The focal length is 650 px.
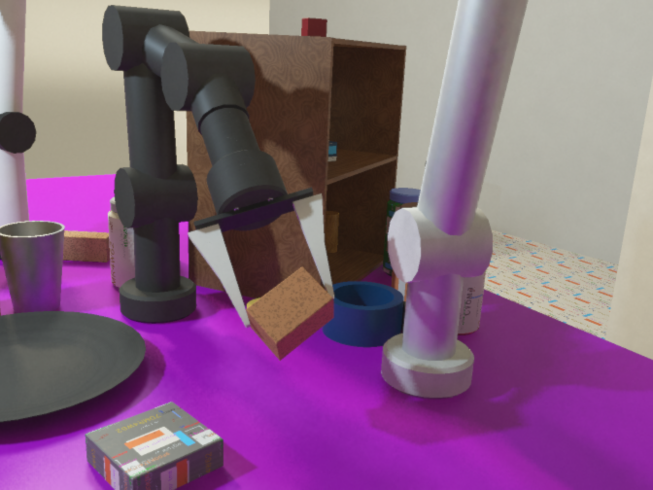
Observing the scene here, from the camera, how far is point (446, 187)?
605mm

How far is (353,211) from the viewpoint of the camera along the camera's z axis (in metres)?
1.122

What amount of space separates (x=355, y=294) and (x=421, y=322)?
197mm

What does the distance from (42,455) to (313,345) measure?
32.0 centimetres

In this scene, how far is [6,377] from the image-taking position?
0.663 meters

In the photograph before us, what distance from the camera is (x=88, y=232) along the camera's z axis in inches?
41.20

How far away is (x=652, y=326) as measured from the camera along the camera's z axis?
2.462m

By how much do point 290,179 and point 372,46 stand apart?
0.739 ft

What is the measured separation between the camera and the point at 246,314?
22.83 inches

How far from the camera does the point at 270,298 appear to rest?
1.862ft

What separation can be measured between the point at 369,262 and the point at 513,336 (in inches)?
12.45

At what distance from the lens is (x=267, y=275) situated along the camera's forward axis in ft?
2.934

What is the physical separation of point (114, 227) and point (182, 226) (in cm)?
36.9

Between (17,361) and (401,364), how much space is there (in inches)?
15.96

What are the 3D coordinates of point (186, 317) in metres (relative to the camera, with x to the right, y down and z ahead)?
(-0.180, 0.093, 0.838)

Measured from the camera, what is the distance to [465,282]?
0.795 m

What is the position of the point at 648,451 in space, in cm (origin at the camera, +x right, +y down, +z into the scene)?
(29.6, 19.0, 58.7)

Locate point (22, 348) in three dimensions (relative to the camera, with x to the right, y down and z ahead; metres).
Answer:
(-0.335, 0.114, 0.726)
